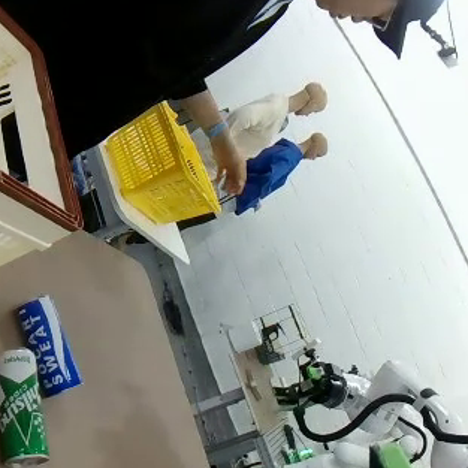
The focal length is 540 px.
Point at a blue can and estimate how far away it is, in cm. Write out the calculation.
Position in the image: (44, 335)
Endpoints: (32, 301), (63, 390)
Size in pixels = sqrt((63 - 32)^2 + (390 - 301)^2) = 94 px
Actual size ≈ 12.6 cm
Depth = focal length * actual size / size in pixels = 540 * 12.6 / 94 = 72.4 cm
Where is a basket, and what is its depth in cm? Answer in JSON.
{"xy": [163, 175], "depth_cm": 127.5}
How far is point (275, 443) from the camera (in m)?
2.443
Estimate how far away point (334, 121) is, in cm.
392.4
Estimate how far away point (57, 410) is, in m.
0.746
